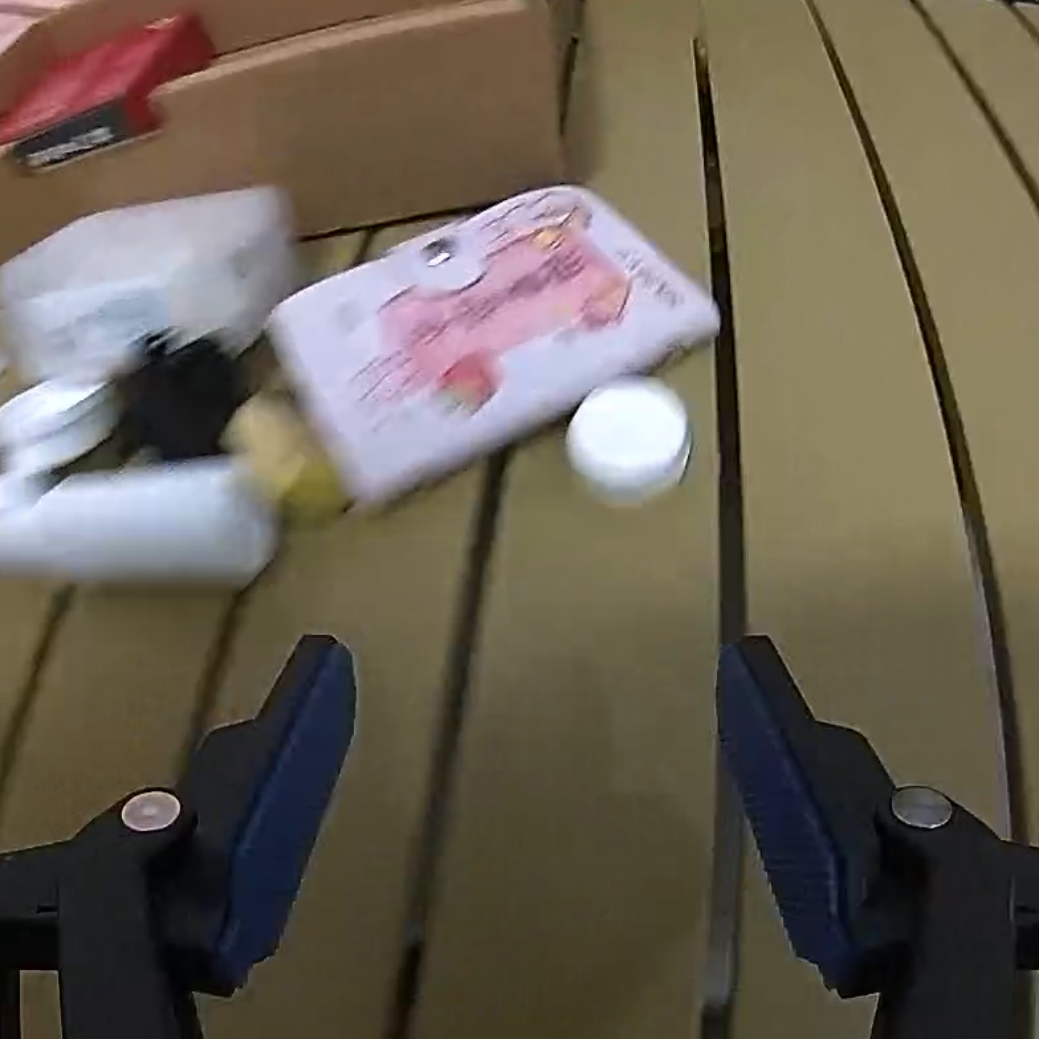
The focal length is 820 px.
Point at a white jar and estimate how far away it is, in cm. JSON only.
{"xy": [624, 443], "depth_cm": 19.0}
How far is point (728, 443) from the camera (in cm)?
19.8
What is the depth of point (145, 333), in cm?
20.5
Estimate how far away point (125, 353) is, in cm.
21.0
